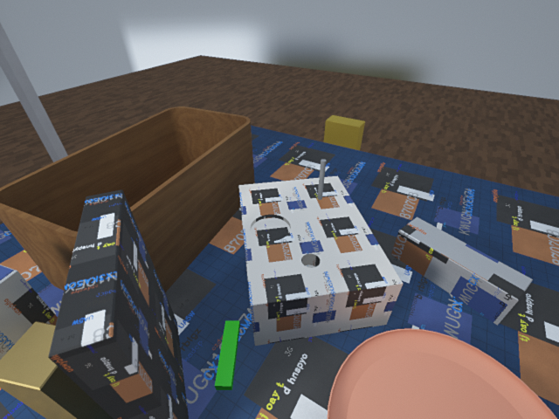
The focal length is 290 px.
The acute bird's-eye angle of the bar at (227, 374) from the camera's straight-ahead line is 1°.
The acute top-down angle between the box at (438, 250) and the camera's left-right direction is 51°.
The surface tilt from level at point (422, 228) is 0°.
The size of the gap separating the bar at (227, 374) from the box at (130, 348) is 1.0 inches.
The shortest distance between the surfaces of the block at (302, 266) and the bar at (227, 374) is 0.5 inches.
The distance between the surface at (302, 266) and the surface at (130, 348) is 6.8 inches.
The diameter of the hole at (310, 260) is 0.7 inches.
